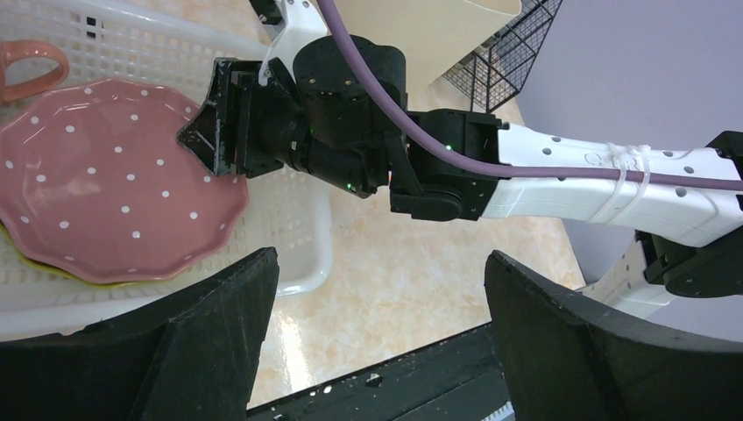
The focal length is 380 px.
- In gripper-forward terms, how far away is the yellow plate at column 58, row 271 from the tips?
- 77 millimetres
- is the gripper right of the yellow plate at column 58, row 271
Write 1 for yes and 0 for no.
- 1
